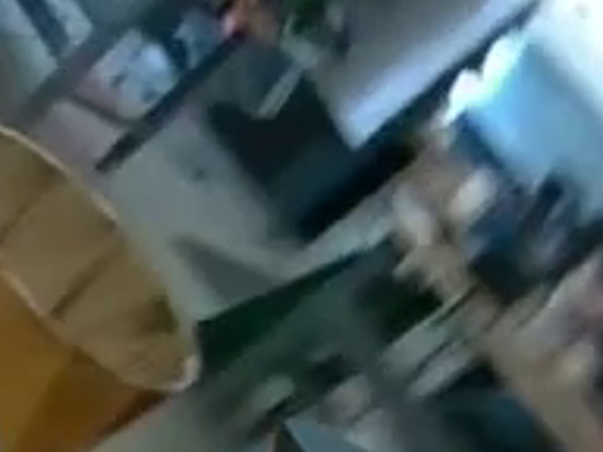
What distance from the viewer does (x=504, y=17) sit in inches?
158.41

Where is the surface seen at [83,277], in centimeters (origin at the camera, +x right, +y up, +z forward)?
(-6.2, -1.5, 29.3)

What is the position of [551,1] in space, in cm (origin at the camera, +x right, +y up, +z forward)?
(83.1, 77.0, 397.8)

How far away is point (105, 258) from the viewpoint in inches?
11.61

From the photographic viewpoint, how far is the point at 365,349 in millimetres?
3514

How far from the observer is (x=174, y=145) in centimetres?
433.3

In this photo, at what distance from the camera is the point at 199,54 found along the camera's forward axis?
13.980ft

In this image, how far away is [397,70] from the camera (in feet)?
13.40

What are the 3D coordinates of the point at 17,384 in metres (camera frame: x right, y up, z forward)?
(-0.064, -0.036, 0.229)

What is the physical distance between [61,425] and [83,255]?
0.07 metres

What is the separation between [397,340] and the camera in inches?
138.03

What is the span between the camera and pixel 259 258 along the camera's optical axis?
14.210ft

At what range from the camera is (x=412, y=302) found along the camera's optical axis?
11.577 feet
